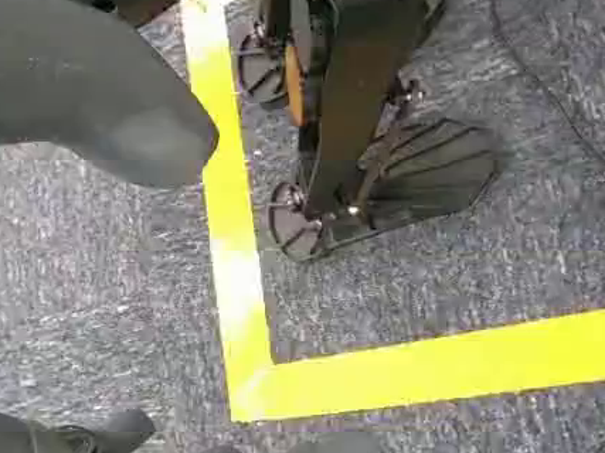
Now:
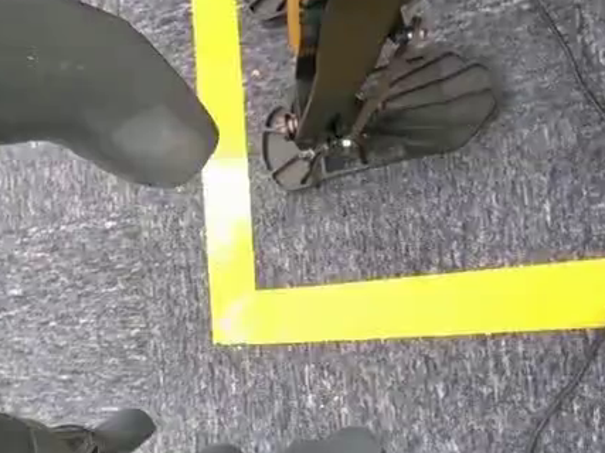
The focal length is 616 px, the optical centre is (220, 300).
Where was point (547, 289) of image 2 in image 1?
[572, 341]
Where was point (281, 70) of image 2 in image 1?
[282, 148]
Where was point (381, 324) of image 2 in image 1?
[404, 390]
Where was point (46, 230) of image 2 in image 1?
[57, 318]
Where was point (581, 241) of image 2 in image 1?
[600, 290]
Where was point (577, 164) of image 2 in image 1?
[585, 215]
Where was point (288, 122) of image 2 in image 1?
[293, 195]
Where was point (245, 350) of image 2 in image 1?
[266, 426]
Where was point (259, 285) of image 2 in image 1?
[276, 359]
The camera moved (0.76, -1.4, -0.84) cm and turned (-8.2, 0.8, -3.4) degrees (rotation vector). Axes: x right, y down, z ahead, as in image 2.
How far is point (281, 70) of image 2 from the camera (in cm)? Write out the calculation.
Same point in image 1: (282, 148)
Lens distortion: small
Corrected for the turn = (282, 148) rotated by (8.2, -0.8, 3.4) degrees = (288, 55)
Disparity in y = 55 − 70 = -15 px
Pixels from centre = 55 − 300 = -245 px
Depth = (focal length × move down − pixels from centre × move ahead) ÷ disparity = (616 × (-1.4) − (-245) × (-0.84)) ÷ (-15) = (-862.4 − 205.8) ÷ (-15) = -1068.2 ÷ (-15) = 71.2 cm
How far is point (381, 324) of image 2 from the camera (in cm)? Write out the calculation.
Same point in image 1: (404, 390)
Lens distortion: small
Corrected for the turn = (404, 390) rotated by (8.2, -0.8, 3.4) degrees = (390, 311)
Disparity in y = 311 − 324 = -13 px
Pixels from centre = 311 − 300 = 11 px
Depth = (focal length × move down − pixels from centre × move ahead) ÷ disparity = (616 × (-1.4) − 11 × (-0.84)) ÷ (-13) = (-862.4 − (-9.24)) ÷ (-13) = -853.16 ÷ (-13) = 65.6 cm
